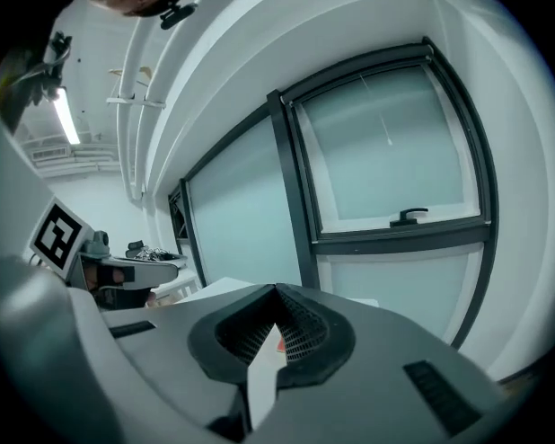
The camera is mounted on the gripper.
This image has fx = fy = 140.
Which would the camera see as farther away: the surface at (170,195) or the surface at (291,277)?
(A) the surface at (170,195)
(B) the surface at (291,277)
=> (A)
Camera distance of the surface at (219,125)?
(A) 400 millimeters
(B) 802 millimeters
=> (B)
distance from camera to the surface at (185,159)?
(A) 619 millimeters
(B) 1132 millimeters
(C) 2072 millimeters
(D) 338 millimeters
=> (B)
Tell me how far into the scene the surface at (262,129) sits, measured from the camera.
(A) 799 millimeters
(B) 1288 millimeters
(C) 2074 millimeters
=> (A)
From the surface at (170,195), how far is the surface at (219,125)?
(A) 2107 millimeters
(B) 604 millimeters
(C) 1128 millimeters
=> (A)
